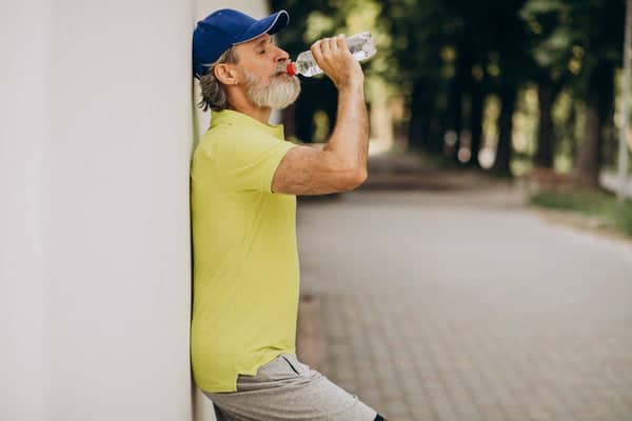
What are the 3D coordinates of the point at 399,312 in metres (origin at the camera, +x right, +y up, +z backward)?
(0.81, -0.98, -9.18)

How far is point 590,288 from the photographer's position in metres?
10.6

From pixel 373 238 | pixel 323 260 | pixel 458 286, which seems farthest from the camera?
pixel 373 238

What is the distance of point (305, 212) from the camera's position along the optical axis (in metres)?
19.2

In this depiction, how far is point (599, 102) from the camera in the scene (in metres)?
21.9

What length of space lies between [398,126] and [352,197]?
52849 millimetres

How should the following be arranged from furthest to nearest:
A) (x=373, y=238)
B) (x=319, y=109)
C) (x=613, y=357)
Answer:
(x=319, y=109), (x=373, y=238), (x=613, y=357)

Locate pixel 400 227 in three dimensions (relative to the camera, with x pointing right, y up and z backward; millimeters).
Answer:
(1471, -302, -16562)

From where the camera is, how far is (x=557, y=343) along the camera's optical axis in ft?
25.8

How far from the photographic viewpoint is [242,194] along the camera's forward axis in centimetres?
267

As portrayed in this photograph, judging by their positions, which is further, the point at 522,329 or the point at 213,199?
the point at 522,329

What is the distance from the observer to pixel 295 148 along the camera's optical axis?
2.53 metres

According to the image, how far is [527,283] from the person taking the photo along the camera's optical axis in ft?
35.8

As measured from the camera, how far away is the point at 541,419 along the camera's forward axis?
19.1ft

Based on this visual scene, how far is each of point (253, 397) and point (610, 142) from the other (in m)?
50.8

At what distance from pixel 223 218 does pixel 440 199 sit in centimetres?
2088

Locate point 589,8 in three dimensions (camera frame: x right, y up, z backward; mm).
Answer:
(5530, 4081, -19312)

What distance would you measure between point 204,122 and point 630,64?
16779 mm

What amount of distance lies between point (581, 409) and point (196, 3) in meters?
3.97

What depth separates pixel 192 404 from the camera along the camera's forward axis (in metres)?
3.01

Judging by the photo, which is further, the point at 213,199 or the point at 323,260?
the point at 323,260

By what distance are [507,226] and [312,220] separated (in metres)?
3.53

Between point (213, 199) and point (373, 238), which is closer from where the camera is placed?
point (213, 199)
